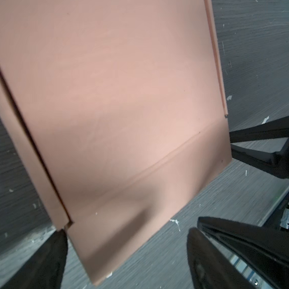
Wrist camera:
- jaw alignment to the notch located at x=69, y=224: 2.7 centimetres to the left; 1.6 centimetres up.
